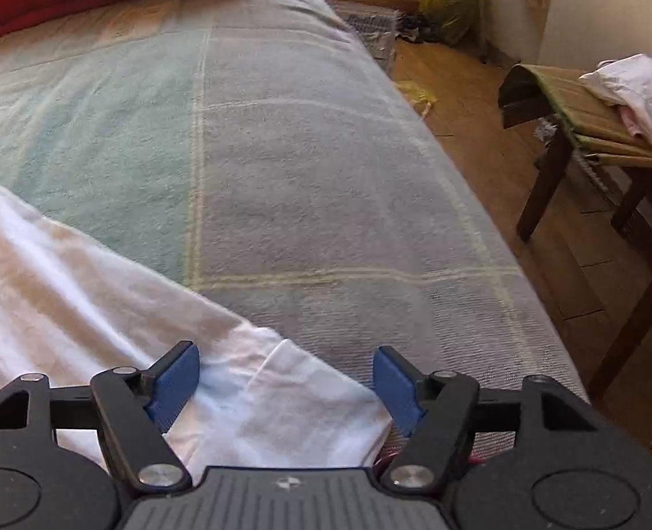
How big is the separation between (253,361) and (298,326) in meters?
0.025

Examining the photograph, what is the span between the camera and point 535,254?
3.092 ft

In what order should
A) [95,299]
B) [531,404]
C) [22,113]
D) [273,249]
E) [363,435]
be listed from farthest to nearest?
[22,113], [273,249], [95,299], [363,435], [531,404]

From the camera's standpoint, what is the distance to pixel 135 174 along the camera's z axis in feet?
0.728

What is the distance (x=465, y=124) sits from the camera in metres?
1.307

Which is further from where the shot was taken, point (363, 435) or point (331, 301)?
point (331, 301)

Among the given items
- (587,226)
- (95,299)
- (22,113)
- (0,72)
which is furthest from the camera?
(587,226)

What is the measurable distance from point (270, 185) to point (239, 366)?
0.106 meters

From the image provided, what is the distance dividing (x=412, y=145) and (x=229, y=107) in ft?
0.433

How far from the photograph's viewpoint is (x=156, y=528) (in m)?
0.044

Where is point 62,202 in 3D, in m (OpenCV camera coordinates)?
(-0.147, -0.035, 0.205)

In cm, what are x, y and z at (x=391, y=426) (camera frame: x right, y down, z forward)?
(2.5, 5.9, 14.8)

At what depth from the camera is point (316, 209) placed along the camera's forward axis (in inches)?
8.52

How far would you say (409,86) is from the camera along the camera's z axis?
1.422m

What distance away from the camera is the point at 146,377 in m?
0.096

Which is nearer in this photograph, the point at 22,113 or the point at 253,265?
the point at 253,265

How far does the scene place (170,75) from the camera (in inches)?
12.28

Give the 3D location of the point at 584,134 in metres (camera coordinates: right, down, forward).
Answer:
(0.375, -0.181, 0.508)

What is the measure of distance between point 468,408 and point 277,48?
0.373 m

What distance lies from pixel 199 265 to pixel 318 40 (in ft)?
1.076

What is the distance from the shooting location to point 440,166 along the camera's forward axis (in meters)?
0.283

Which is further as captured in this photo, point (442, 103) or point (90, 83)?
point (442, 103)

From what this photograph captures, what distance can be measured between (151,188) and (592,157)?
53.3cm
